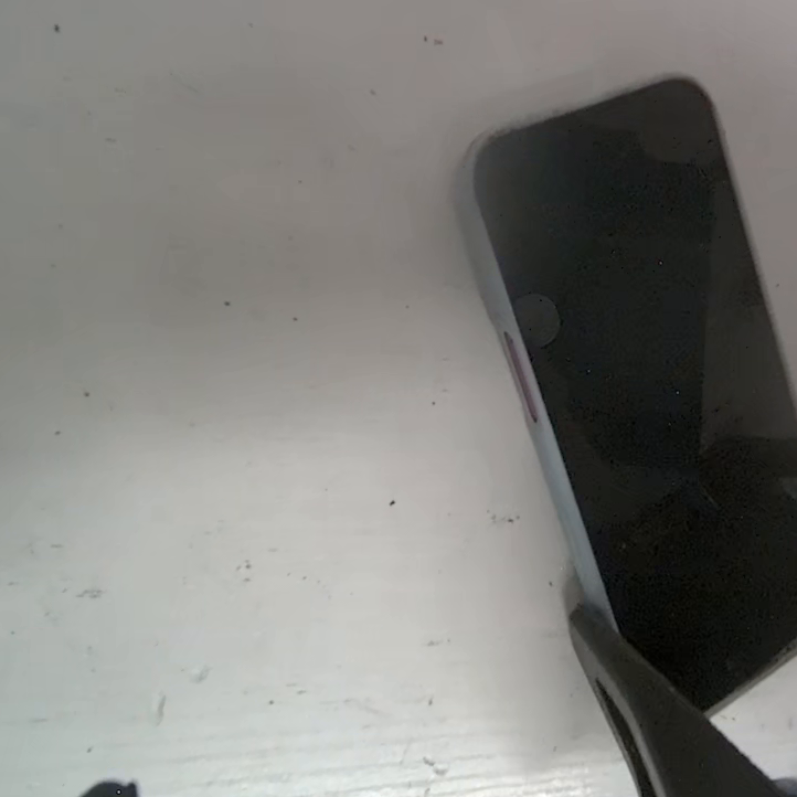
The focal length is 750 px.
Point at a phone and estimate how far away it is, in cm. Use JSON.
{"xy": [606, 237], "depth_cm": 18.1}
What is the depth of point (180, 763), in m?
0.157
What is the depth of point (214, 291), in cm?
15.6
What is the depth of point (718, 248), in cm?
19.4
